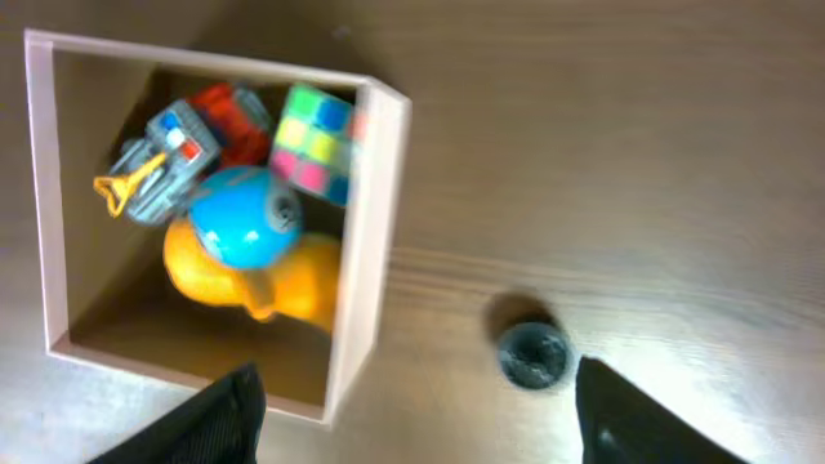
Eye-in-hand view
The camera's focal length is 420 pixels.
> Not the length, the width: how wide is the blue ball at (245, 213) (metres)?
Approximately 0.058 metres.
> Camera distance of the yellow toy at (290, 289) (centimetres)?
Depth: 25.5 centimetres.
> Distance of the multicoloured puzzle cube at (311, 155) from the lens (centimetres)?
It's roughly 24.8 centimetres from the lens.
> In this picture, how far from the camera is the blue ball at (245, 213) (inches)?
Looks like 9.1 inches.
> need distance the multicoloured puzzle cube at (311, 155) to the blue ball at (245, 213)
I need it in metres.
That's roughly 0.051 metres.
